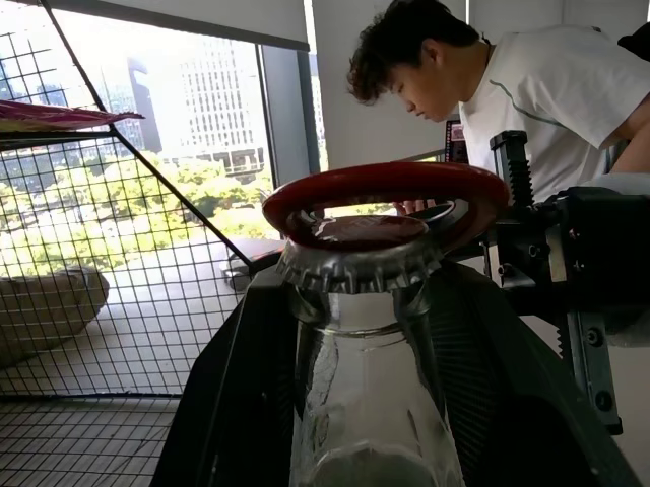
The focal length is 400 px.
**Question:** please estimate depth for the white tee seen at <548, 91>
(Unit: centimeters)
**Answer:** 78.4cm

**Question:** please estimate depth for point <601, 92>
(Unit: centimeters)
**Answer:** 73.5cm

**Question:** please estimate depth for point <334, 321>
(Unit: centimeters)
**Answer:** 7.3cm

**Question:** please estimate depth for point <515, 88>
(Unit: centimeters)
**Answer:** 82.7cm

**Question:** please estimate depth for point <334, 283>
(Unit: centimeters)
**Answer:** 7.0cm

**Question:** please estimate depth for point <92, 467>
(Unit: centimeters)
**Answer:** 24.3cm

